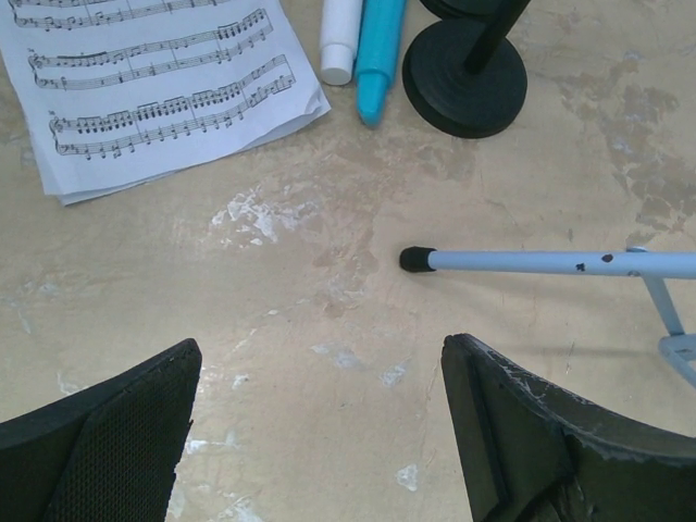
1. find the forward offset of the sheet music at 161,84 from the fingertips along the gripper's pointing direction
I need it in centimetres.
25.7
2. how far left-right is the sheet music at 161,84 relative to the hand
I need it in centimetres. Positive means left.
+13.7
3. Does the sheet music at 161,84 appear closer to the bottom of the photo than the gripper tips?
no
